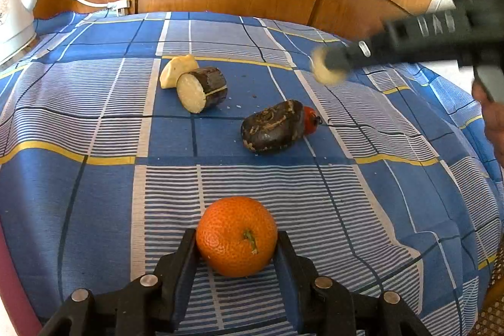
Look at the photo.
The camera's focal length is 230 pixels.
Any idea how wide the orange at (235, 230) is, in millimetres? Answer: About 37mm.
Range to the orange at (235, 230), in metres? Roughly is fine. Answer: Somewhere near 0.10m.
